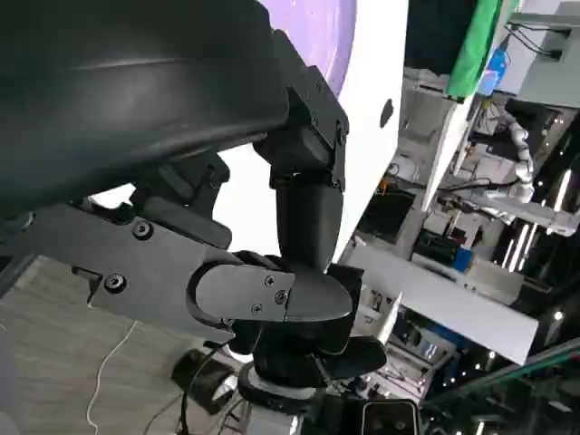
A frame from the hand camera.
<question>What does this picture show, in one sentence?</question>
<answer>It shows a close-up of a black robotic gripper beside a white table in a busy, lab-like room seen sideways.</answer>
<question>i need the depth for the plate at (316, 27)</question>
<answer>About 0.35 m.</answer>
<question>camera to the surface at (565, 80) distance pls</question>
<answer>About 1.24 m.</answer>
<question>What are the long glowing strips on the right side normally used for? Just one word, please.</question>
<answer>Lighting</answer>
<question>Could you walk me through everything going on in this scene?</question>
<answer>Black mechanical gripper parts fill much of the left and centre, in front of a white tabletop with a round purple item on it. Behind them is a cluttered indoor workspace, turned on its side, with a white robotic arm, shelves, cables and bright strip lights. Part of a wood-look floor with loose cables shows at the lower left.</answer>
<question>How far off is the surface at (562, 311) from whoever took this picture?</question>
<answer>About 3.53 m.</answer>
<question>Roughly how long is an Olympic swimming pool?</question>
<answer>50 metres</answer>
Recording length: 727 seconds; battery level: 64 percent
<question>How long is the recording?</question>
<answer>727 seconds</answer>
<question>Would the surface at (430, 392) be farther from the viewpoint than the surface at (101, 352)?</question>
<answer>Yes.</answer>
